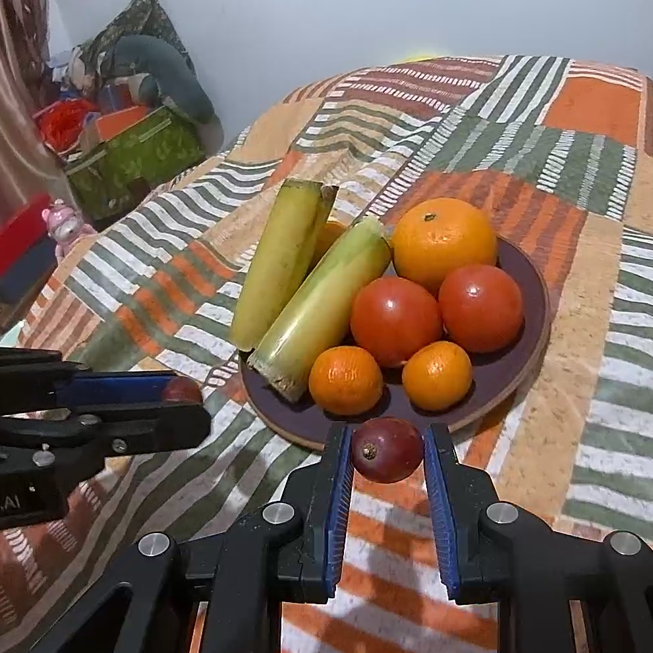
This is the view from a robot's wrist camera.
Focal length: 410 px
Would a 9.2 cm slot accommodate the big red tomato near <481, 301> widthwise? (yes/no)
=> yes
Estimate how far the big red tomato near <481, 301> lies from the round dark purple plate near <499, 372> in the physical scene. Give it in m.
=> Best guess: 0.036 m.
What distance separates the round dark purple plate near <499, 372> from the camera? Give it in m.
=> 0.195 m, roughly.
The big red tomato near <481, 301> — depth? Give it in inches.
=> I'd say 7.7 in.
